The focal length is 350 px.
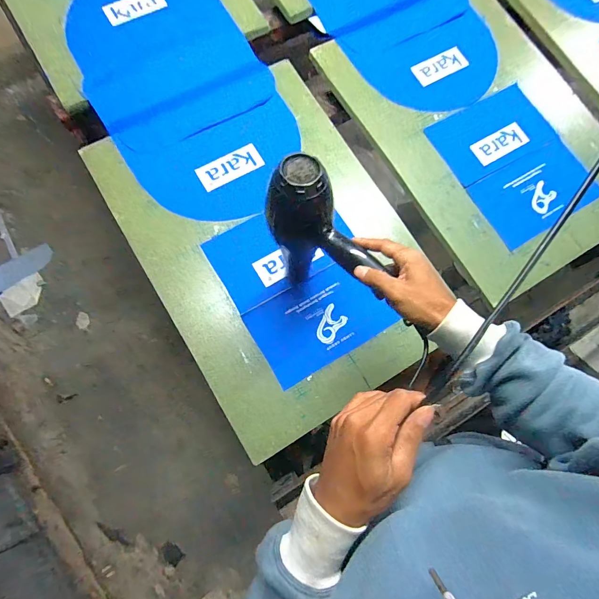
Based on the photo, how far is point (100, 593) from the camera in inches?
42.91

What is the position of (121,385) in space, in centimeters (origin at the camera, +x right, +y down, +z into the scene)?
(-67.6, 33.7, 134.9)

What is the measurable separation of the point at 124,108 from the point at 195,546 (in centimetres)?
132.6

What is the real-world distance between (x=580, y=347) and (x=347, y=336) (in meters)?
1.41

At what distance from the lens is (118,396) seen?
1.35m

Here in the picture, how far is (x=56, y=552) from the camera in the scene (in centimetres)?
109.6

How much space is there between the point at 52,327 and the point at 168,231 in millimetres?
1082

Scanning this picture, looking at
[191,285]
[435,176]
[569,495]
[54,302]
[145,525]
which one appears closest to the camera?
[569,495]

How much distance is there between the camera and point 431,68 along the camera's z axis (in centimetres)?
75.4

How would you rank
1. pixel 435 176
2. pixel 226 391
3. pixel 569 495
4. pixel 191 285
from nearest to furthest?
pixel 569 495, pixel 226 391, pixel 191 285, pixel 435 176

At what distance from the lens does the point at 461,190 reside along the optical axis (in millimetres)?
680

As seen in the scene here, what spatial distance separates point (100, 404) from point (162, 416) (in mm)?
257

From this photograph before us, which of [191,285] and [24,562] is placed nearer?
[191,285]

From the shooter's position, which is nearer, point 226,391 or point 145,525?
point 226,391

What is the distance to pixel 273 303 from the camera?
61.0 cm

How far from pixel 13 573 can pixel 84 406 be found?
0.52 m

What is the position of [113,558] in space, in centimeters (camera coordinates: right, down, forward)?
(-63.0, 88.2, 115.0)

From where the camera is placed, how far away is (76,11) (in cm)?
77.3

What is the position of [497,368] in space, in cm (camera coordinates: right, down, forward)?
(20.7, 7.3, 34.7)

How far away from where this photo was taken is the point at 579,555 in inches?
7.82

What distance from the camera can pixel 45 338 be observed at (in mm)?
1391

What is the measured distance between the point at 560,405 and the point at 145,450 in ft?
4.42

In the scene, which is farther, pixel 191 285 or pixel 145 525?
pixel 145 525
